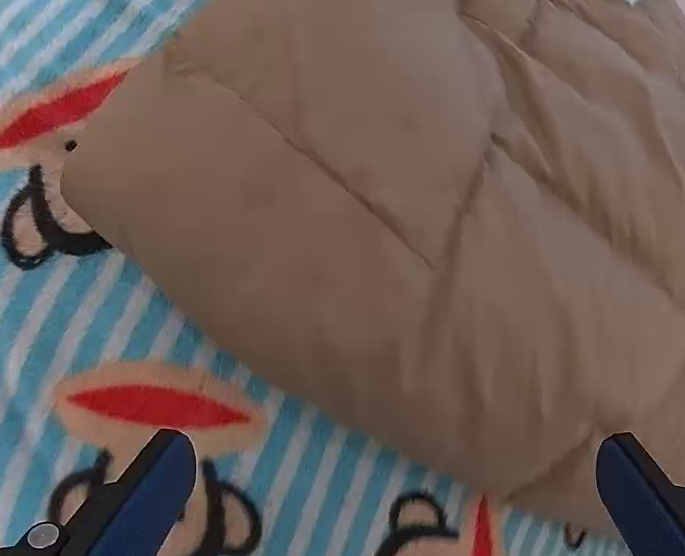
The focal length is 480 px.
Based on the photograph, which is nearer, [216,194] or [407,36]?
[216,194]

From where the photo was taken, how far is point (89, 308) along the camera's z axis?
146 mm

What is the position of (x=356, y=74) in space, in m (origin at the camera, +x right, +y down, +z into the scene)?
(0.003, -0.058, 0.129)

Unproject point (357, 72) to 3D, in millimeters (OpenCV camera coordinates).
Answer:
(3, -59, 129)

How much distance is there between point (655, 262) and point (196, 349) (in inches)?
6.97

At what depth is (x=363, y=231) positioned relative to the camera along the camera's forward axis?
0.418 feet

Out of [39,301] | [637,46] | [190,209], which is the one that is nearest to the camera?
[190,209]

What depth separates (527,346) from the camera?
13.6 cm

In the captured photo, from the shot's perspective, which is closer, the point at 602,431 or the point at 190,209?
the point at 190,209

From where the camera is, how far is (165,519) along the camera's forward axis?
0.299ft

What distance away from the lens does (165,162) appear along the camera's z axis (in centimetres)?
11.4

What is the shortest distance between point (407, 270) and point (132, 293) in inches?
3.68

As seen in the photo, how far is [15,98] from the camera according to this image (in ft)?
0.453

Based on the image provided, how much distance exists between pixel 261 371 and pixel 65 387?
0.069m

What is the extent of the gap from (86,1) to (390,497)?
23.8 centimetres

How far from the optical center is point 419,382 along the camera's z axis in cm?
13.0

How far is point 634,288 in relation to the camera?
0.513 feet

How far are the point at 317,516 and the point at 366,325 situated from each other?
8.7 centimetres

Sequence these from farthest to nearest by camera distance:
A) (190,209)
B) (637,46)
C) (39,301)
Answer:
(637,46)
(39,301)
(190,209)

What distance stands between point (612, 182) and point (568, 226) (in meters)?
0.031

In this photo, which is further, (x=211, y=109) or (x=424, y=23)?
(x=424, y=23)

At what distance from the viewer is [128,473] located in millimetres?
87

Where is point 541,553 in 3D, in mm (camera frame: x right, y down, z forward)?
(97, 138, 197)
